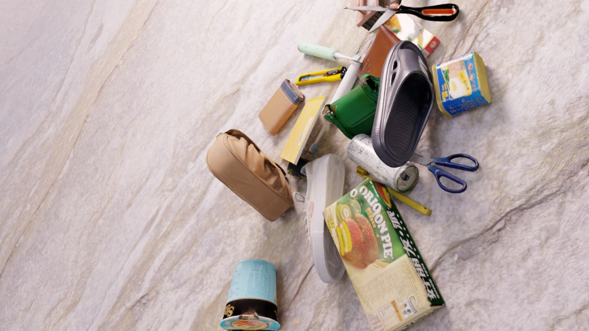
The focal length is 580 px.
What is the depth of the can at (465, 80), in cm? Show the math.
Edges: (434, 92), (487, 75)
Actual size ~ 9.9 cm
Size in pixels = sqrt((487 - 434)**2 + (92 - 75)**2) = 56 px
Depth = focal length * actual size / size in pixels = 580 * 9.9 / 56 = 102.5 cm
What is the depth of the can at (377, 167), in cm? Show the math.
Edges: (348, 143), (415, 185)
Actual size ~ 14.7 cm
Size in pixels = sqrt((415 - 348)**2 + (185 - 143)**2) = 79 px
Depth = focal length * actual size / size in pixels = 580 * 14.7 / 79 = 107.9 cm
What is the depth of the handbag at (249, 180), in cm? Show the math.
Edges: (216, 137), (292, 207)
Actual size ~ 21.0 cm
Size in pixels = sqrt((292 - 216)**2 + (207 - 137)**2) = 103 px
Depth = focal length * actual size / size in pixels = 580 * 21.0 / 103 = 118.3 cm
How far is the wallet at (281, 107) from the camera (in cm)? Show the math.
Edges: (296, 86), (264, 127)
Actual size ~ 11.9 cm
Size in pixels = sqrt((296 - 264)**2 + (127 - 86)**2) = 52 px
Depth = focal length * actual size / size in pixels = 580 * 11.9 / 52 = 132.7 cm
